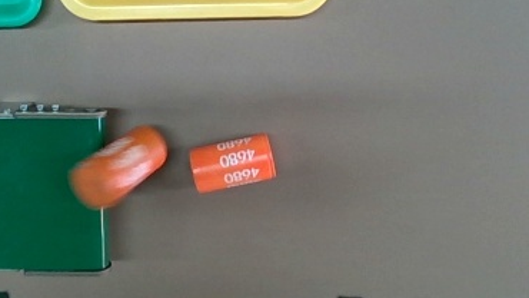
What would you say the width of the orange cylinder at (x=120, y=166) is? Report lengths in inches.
1.8
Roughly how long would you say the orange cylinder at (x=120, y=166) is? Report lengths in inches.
3.9
